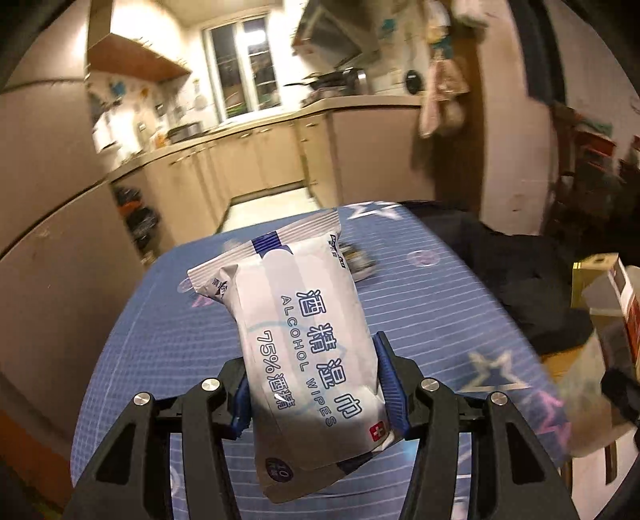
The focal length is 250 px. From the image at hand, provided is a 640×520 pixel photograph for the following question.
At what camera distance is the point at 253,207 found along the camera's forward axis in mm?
2248

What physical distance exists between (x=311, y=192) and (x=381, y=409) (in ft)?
7.075

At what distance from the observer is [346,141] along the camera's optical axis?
0.937 m

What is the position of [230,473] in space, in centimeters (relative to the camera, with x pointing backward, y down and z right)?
(-14.9, 17.5, -7.7)

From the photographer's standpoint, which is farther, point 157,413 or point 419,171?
point 419,171

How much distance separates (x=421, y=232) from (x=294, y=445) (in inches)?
16.03

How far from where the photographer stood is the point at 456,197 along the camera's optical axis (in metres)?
0.995

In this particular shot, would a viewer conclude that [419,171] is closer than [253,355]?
No

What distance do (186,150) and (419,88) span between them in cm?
143.9

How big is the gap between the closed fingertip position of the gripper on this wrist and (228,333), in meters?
0.201

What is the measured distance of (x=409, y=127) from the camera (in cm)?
92.0

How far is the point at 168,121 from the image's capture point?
1.939m

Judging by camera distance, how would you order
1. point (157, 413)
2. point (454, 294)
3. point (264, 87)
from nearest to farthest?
point (157, 413)
point (454, 294)
point (264, 87)

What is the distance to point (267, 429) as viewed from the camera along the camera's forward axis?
0.271ft

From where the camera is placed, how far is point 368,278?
332 millimetres

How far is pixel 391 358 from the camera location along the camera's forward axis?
0.098 metres

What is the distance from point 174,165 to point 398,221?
4.006 ft

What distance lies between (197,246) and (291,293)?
0.498m

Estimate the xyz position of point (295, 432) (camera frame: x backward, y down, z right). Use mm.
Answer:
(-82, 63, -10)

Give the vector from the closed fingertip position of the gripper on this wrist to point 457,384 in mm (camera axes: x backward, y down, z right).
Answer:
(-57, 71, 130)

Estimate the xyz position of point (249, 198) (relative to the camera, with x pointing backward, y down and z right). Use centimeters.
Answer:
(-246.5, -78.6, -74.7)

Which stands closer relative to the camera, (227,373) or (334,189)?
(227,373)

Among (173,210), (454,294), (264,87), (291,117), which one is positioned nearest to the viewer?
(454,294)

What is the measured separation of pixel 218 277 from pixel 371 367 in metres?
0.086

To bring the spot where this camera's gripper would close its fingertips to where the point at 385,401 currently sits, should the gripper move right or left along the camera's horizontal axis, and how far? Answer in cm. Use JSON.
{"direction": "right", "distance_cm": 2.8}

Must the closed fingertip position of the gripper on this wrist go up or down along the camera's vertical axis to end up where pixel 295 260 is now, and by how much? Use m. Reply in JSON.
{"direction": "up", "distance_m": 0.040}

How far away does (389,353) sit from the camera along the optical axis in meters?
0.101
